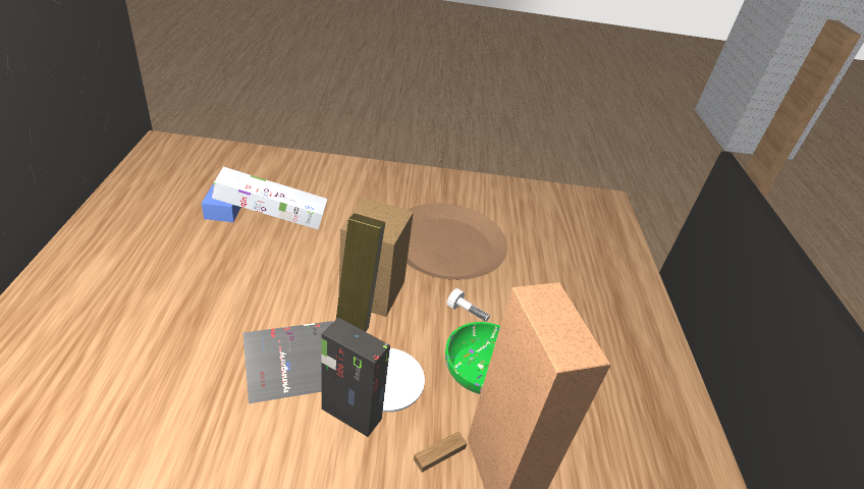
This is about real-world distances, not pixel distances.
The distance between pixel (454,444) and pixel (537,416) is 7.6 inches.
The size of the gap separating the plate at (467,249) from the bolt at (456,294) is 0.8 inches.
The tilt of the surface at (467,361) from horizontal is 0°.
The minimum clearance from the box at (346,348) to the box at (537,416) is 4.0 inches.
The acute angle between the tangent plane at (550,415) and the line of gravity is 0°.
